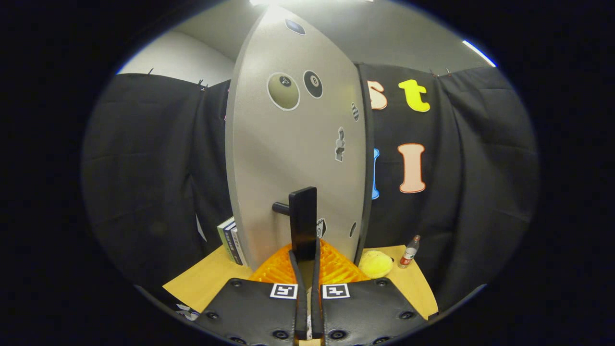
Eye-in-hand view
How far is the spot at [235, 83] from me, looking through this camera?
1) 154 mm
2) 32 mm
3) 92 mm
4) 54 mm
3
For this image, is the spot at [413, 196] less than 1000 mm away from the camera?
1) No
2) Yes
2
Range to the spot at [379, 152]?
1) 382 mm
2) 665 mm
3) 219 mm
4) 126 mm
2
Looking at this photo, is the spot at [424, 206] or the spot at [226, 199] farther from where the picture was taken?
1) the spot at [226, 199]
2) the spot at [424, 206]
1
